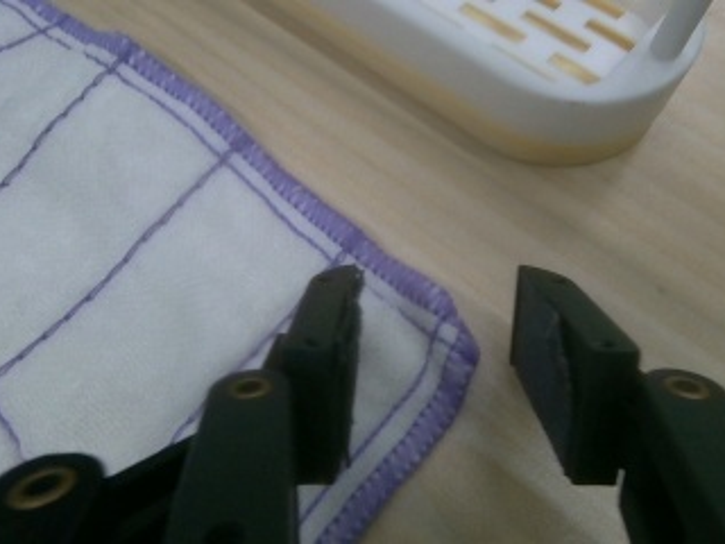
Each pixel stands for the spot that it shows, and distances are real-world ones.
how far away is the point at 82,352 from the point at 599,520
No need to be exact. Write numbers in words.
=> twelve centimetres
I'm trying to tell which is farther from the camera, the point at 7,336 or the point at 529,336.
=> the point at 7,336
How far is the point at 202,51 from me, looking through this camera? No need to be exact. Write numbers in words.
=> sixteen centimetres
What distance separates the point at 7,336 from the point at 422,474? No need to be exact. Write numbers in words.
=> eleven centimetres
Give the depth of the point at 599,520 relative to the camera. No need to be exact. Write numbers in words.
=> ten centimetres
